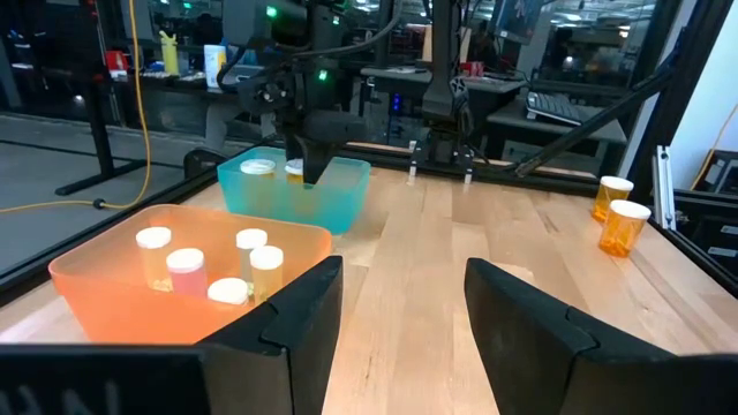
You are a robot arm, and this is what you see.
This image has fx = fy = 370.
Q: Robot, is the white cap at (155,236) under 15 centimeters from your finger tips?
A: no
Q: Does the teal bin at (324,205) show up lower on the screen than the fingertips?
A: no
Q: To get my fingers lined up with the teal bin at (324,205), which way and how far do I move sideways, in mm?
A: left: 70
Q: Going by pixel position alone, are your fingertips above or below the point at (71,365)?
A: above
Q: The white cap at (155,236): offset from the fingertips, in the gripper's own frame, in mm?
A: left: 198 / down: 74 / forward: 196
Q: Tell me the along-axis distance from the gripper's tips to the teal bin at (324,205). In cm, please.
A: 33.9
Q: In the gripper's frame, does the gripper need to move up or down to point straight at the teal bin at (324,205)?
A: down
